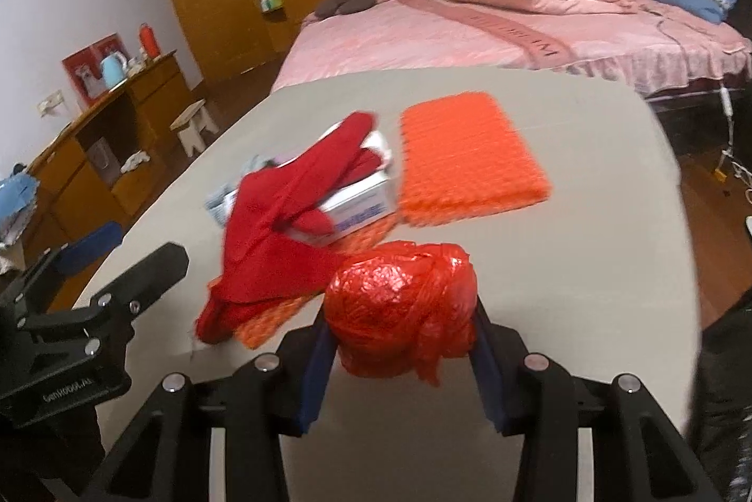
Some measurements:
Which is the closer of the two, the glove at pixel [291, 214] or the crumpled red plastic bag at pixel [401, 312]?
The crumpled red plastic bag
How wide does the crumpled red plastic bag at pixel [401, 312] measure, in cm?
4.9 cm
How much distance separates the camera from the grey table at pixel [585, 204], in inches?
7.7 in
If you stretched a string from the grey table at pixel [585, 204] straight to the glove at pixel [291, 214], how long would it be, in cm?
18.7 cm
